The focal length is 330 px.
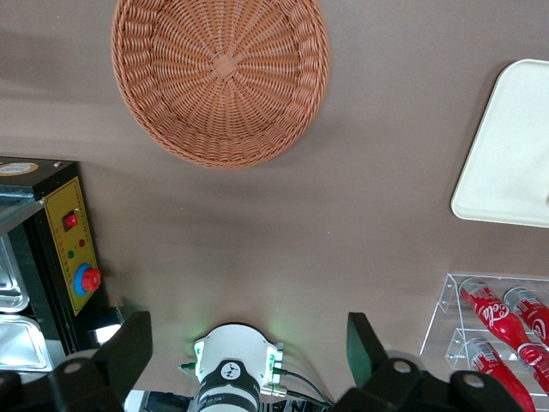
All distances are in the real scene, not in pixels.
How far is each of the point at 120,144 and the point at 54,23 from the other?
18.5 cm

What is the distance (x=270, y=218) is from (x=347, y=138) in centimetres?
19.6

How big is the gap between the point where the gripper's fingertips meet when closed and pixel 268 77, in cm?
41.5

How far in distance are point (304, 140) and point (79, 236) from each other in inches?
16.63

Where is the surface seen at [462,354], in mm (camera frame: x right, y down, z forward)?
(397, 308, 706)

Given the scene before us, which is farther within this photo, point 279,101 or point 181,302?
point 181,302

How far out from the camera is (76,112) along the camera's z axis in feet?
1.740

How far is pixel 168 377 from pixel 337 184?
2.078 feet

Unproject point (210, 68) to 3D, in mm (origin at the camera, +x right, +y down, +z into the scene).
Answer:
(-97, -209, 487)

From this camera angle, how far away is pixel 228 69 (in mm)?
488

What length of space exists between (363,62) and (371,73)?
0.84 inches

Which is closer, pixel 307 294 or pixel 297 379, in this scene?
pixel 307 294

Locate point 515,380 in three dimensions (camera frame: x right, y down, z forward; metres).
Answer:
(0.395, 0.282, 0.550)

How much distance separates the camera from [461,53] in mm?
484

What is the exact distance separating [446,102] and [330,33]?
20.9cm

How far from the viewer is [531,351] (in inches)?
20.50

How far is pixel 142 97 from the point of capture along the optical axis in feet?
1.588

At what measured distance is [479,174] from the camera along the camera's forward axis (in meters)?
0.567

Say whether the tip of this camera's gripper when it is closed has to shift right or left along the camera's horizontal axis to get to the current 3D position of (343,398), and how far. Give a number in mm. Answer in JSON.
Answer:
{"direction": "right", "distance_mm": 29}

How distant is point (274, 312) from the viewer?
717 mm

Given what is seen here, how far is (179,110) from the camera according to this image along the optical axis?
0.515m

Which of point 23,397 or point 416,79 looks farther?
point 416,79

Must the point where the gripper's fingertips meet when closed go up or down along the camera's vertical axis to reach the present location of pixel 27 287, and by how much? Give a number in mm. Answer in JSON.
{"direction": "down", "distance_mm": 72}

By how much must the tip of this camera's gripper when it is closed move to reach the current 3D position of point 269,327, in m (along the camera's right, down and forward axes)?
(-0.004, 0.206, 0.572)

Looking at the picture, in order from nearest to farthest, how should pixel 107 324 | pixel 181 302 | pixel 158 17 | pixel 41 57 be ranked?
pixel 158 17, pixel 41 57, pixel 107 324, pixel 181 302

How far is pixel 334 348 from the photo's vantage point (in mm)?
763

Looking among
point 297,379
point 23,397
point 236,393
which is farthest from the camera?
point 297,379
